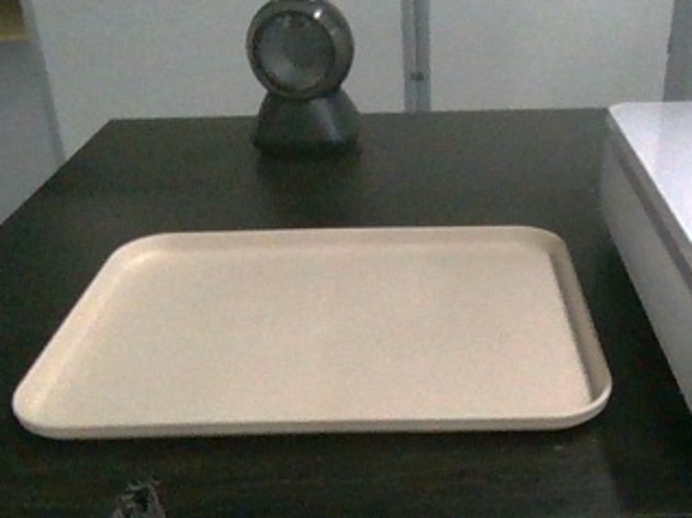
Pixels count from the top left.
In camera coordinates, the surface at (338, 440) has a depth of 42.2 centimeters.
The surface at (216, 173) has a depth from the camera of 76.8 centimeters.
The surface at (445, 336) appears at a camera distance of 49.7 centimeters.
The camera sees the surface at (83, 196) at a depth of 74.2 centimeters.
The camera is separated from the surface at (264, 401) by 45.6 centimeters.
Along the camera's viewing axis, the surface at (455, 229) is 60.5 centimeters out.
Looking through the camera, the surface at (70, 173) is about 79.4 centimeters away.
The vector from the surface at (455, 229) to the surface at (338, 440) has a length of 22.7 centimeters.
